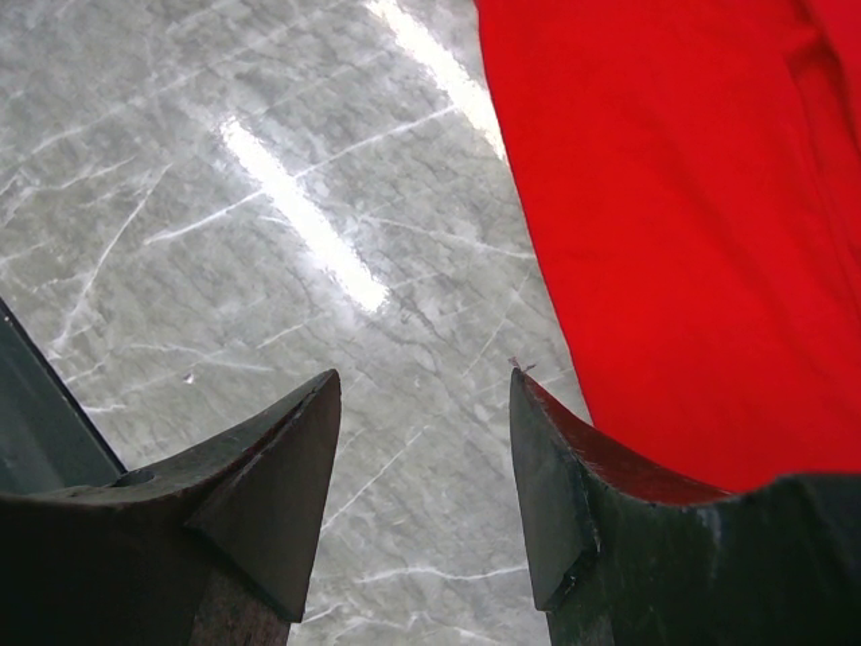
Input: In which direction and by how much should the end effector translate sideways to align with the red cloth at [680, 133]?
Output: Should be 10.8 centimetres to the right.
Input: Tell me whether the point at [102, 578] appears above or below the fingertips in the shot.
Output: In the shot, the point at [102, 578] is below the fingertips.
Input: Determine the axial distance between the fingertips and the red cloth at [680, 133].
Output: 12.7 centimetres or so.
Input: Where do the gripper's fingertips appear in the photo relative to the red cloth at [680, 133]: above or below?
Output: In the photo, the gripper's fingertips are below the red cloth at [680, 133].
